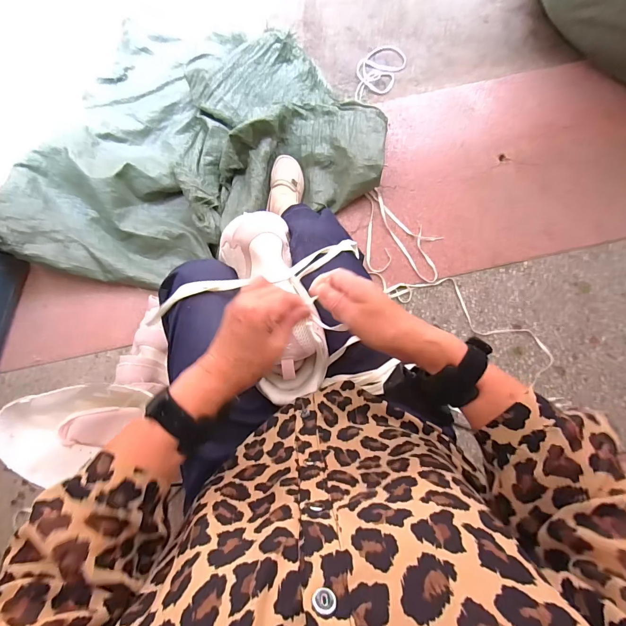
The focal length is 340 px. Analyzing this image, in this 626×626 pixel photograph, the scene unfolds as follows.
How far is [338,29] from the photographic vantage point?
966 millimetres

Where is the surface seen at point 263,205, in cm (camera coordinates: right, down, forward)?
(-12.1, -26.4, 84.6)

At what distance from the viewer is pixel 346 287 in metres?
0.332

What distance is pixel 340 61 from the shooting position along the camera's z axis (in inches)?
37.90

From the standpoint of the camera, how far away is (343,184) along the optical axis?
886 millimetres

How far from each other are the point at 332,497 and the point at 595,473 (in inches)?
7.61

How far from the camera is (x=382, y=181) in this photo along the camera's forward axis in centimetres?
92.4

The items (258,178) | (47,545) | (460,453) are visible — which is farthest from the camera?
(258,178)

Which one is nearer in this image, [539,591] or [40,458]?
[539,591]

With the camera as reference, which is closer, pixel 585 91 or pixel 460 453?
pixel 460 453

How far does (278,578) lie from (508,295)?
0.922 m

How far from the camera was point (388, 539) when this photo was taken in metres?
0.201

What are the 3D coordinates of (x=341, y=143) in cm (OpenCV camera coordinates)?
(7.1, -41.7, 85.1)

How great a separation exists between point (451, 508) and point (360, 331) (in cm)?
14.7

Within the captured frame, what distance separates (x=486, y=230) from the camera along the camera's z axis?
0.927m

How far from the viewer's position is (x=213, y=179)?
87.7 cm

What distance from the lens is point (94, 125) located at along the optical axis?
2.845 ft

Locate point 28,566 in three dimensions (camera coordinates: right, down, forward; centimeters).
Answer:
(-18.3, 16.3, 22.2)

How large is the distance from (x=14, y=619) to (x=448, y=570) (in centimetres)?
25.1

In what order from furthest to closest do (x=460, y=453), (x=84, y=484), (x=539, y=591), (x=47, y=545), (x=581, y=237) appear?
(x=581, y=237)
(x=460, y=453)
(x=84, y=484)
(x=47, y=545)
(x=539, y=591)

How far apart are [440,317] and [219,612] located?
0.836m

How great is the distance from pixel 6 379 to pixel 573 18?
169.4 cm

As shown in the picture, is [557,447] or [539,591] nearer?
[539,591]
